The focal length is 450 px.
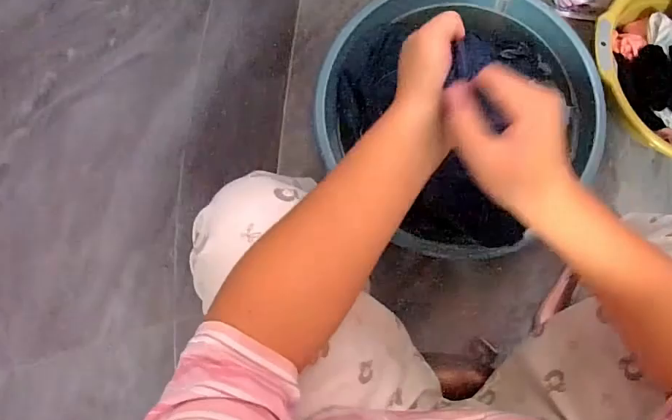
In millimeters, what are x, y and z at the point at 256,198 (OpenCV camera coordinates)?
(-69, -9, 388)

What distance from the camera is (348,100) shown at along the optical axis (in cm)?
72.7

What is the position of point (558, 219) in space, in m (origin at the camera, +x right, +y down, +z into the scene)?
(0.147, 0.008, 0.275)

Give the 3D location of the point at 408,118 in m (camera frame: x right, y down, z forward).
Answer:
(0.051, -0.065, 0.312)

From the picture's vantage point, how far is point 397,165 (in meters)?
0.318

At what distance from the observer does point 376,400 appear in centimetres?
44.0

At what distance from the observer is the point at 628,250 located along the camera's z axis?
0.270 meters

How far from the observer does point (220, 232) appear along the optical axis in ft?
1.260

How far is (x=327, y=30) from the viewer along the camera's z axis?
87.9 cm

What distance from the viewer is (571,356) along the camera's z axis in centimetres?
41.7

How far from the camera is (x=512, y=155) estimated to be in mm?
268

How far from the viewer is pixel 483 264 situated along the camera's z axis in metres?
0.811
